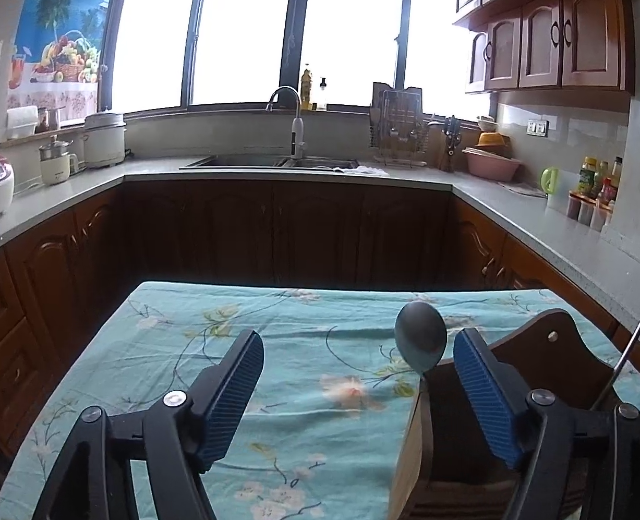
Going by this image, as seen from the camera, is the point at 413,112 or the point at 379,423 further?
the point at 413,112

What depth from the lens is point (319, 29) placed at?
148.8 cm

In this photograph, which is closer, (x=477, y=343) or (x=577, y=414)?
(x=577, y=414)

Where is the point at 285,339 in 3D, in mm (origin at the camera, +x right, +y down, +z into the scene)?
(-43, 98, 405)

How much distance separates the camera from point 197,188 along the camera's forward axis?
119.1 cm

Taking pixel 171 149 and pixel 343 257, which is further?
pixel 171 149

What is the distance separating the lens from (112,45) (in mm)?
1423

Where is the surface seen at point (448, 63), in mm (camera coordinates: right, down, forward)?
(672, -1063, 1501)

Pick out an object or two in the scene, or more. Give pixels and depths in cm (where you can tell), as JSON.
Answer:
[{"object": "grey spoon", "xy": [420, 336]}, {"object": "thin metal utensil handle", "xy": [638, 328]}, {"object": "dark wooden utensil holder", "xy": [463, 461]}, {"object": "floral blue tablecloth", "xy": [302, 414], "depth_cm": 30.0}]

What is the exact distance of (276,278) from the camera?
4.224 ft

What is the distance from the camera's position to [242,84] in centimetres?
166.6

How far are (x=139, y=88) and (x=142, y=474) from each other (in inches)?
85.62

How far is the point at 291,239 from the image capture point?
1217 millimetres

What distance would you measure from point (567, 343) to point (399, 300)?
1.123 feet

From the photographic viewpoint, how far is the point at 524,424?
0.204ft

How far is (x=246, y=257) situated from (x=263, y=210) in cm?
20.2

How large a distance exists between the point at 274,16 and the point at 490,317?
1838 millimetres

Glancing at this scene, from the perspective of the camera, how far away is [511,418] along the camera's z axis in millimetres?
64
